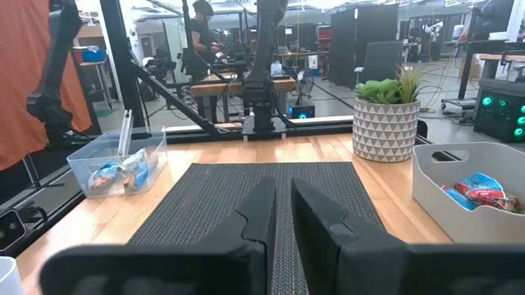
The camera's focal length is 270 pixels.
1. Actual length of the potted plant, please. No need to be exact. Spell it out.
seventeen centimetres
2. If you measured straight from the pale grey opaque bin at 486,224 to the white patterned pot at 385,122 with a ruler, what would you get? No need to be exact. Spell it out.
twenty-eight centimetres
3. Estimate the potted plant's real width, not how big it looks in the image. No need to be exact. Spell it out.
twelve centimetres
4. Please tell me the depth of the pale grey opaque bin at 486,224 as seen from the camera. No need to be exact. Spell it out.
twenty-eight centimetres
